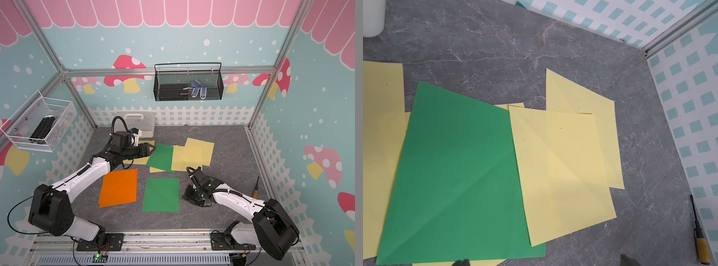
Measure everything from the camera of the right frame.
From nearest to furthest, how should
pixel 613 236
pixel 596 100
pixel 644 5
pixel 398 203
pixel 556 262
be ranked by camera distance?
1. pixel 398 203
2. pixel 556 262
3. pixel 613 236
4. pixel 596 100
5. pixel 644 5

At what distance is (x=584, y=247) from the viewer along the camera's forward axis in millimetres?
325

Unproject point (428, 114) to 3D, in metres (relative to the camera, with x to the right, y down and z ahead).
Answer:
(-0.133, -0.020, 0.263)

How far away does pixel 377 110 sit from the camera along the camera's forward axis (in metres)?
0.234

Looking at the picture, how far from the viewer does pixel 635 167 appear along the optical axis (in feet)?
1.544

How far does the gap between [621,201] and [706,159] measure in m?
0.394

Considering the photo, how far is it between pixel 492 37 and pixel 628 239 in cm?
40.4

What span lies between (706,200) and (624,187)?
382 mm

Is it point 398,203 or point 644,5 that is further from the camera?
point 644,5

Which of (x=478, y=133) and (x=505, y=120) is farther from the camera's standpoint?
(x=505, y=120)

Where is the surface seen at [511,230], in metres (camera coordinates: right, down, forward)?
(-0.037, 0.118, 0.269)

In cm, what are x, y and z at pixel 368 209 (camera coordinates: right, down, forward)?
(-16.2, 6.8, 20.1)

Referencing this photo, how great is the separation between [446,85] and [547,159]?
17.2 centimetres

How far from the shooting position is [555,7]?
0.500 metres

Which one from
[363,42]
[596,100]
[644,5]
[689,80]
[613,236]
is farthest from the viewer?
[689,80]

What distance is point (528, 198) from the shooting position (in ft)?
0.985

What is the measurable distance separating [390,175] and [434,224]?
0.214 feet

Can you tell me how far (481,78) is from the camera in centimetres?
32.3

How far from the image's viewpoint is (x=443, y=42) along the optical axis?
307 millimetres

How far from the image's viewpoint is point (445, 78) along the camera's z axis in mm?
291

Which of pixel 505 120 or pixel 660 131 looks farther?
pixel 660 131

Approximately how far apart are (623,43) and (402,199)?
0.623m

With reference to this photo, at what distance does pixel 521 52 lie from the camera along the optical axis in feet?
1.272
